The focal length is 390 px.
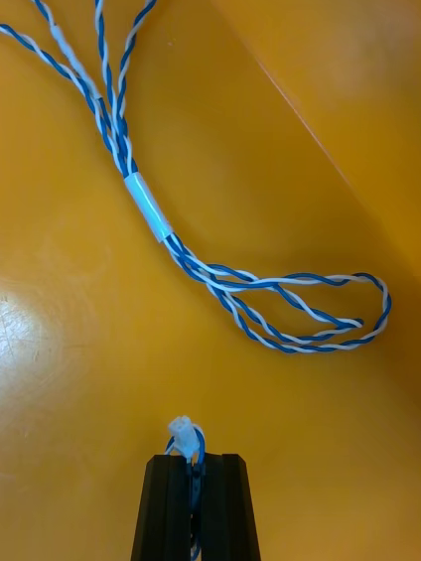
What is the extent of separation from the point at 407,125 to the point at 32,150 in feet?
0.36

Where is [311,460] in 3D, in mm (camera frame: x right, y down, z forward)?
(32, 57, 126)

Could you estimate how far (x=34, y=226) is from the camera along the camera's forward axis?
113 millimetres

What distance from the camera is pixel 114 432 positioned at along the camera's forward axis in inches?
4.77

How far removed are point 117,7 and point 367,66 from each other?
0.240 feet

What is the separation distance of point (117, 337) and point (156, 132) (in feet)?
0.20

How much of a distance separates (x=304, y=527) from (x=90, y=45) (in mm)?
162

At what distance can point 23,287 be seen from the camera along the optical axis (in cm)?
11.5

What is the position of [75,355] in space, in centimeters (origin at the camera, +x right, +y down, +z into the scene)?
(-4.1, 2.3, 11.8)

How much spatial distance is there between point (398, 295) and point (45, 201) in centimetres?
11.0

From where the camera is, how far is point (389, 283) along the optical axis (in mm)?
121

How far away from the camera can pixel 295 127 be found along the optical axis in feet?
0.38

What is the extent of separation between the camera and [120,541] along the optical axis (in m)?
0.13

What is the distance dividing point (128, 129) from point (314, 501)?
5.10 inches

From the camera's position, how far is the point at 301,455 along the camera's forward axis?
12.5 cm

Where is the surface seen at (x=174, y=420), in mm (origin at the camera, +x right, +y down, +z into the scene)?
(-11, 43, 121)

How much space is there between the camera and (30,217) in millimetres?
113

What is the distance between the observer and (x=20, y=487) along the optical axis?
0.12m
